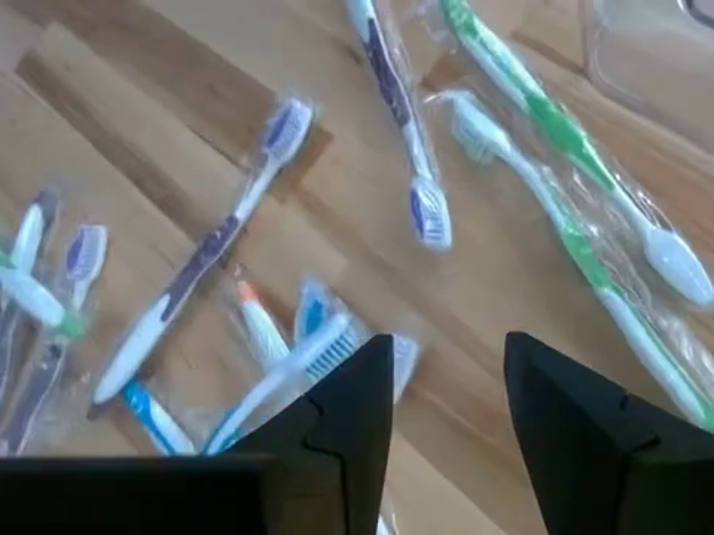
Suppose a calibration error shifted a marker from the green toothbrush at [671, 257] to the blue-and-white toothbrush at [287, 128]. In which direction is the shift, left or right?

left

If the next step is grabbing the blue-and-white toothbrush at [287, 128], which way, right or left in the camera image, should the gripper head?

left

With 12 o'clock as straight ahead, which is closer to the direction of the green toothbrush at [671, 257] for a viewer in front of the camera looking back at it: 9 o'clock or 3 o'clock?

9 o'clock

If y counts upward from the bottom of the image, does min(y of the blue-and-white toothbrush at [287, 128], y of the green toothbrush at [671, 257]) equal the y of the blue-and-white toothbrush at [287, 128]?

no

